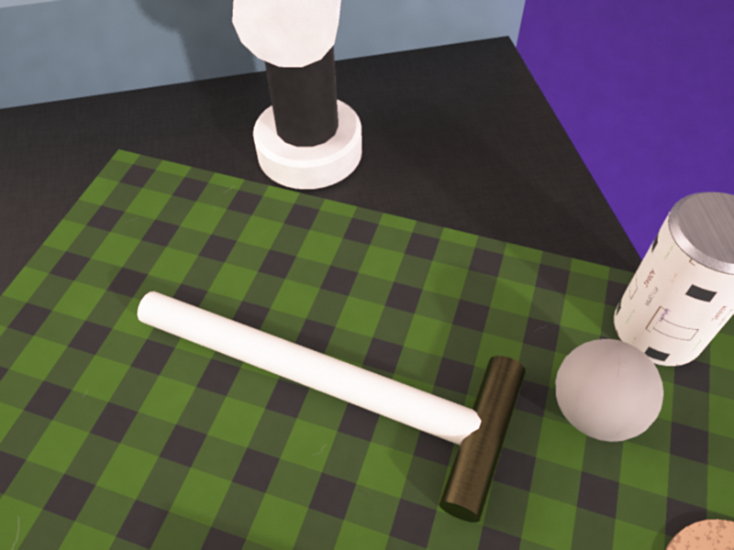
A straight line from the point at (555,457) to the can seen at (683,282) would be 14.2 centimetres long.
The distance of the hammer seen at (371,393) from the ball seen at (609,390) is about 15.3 centimetres.
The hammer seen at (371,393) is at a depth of 43.4 centimetres.
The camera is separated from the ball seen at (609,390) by 39.2 centimetres.
